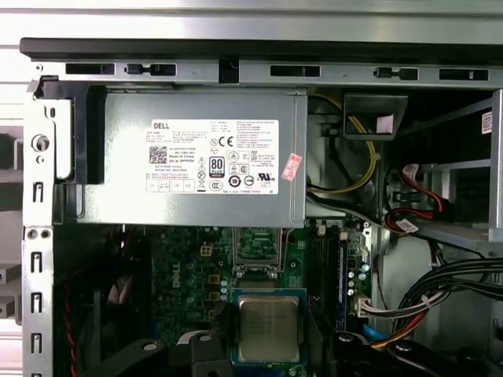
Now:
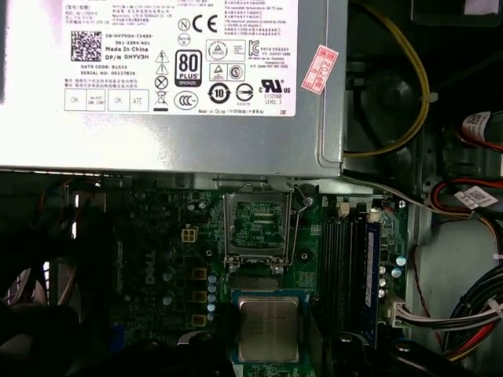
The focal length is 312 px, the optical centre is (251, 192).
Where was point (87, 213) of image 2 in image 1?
[133, 237]
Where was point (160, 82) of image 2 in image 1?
[201, 175]
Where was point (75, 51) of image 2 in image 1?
[152, 157]
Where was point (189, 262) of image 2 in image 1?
[205, 270]
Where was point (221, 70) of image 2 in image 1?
[235, 168]
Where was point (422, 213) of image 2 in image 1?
[383, 230]
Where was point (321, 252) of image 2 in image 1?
[305, 261]
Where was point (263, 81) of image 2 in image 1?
[259, 174]
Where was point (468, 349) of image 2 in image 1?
[408, 330]
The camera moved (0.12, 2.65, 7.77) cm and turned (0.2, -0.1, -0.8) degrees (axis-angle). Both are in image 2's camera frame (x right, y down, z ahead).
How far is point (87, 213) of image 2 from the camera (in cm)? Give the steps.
Match in image 1: (133, 237)
Lens distortion: small
Corrected for the turn = (133, 237) rotated by (-0.2, 0.1, 0.8) degrees = (133, 236)
Shift in x = 133 − 87 = 46 px
Pixels from centre = 133 − 251 = -118 px
Depth = (focal length × move right − pixels from centre × move ahead) / shift = (312 × 0.12 − (-118) × 7.77) / 46 = (37.44 − (-916.86)) / 46 = 954.3 / 46 = 20.7 cm
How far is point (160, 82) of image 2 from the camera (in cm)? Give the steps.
Match in image 1: (201, 175)
Lens distortion: small
Corrected for the turn = (201, 175) rotated by (-0.2, 0.1, 0.8) degrees = (202, 175)
Shift in y = 175 − 82 = 93 px
Pixels from centre = 175 − 192 = -17 px
Depth = (focal length × move down − pixels from centre × move ahead) / shift = (312 × 2.65 − (-17) × 7.77) / 93 = (826.8 − (-132.09)) / 93 = 958.89 / 93 = 10.3 cm
